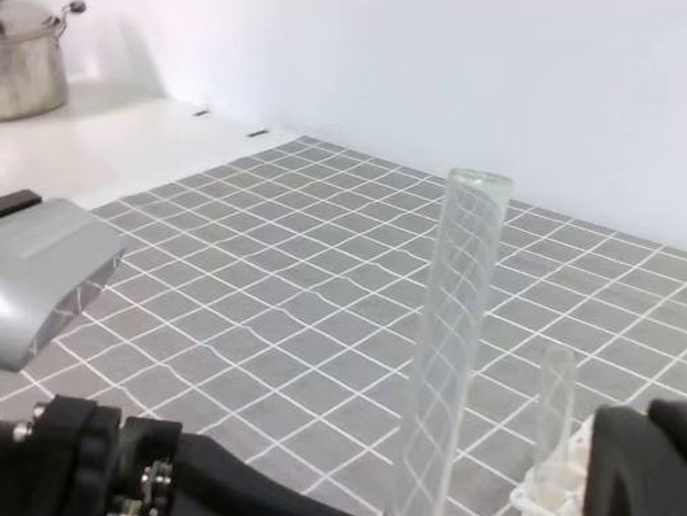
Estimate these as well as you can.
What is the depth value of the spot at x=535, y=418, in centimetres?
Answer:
Around 54.7 cm.
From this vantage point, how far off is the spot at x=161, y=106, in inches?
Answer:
Around 50.1 in.
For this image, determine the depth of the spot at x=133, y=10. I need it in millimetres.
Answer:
Around 1305 mm.
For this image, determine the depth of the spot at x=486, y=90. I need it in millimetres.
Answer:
Around 867 mm.
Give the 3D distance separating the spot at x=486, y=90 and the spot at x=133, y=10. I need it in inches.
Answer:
Around 27.0 in.
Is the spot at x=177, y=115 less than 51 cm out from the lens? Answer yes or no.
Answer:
No.
